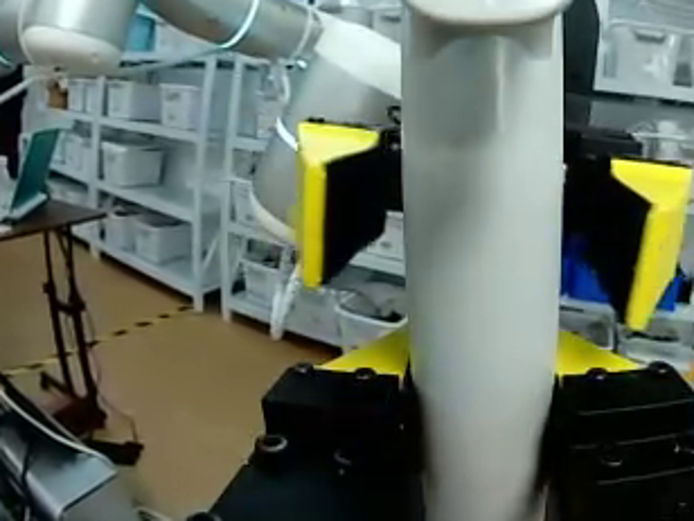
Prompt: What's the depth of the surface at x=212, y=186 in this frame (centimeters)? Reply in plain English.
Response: Somewhere near 272 centimeters.

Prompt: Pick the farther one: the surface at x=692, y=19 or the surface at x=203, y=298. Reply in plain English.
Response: the surface at x=203, y=298

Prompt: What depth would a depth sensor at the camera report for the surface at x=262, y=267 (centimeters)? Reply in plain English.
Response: Maybe 240 centimeters.

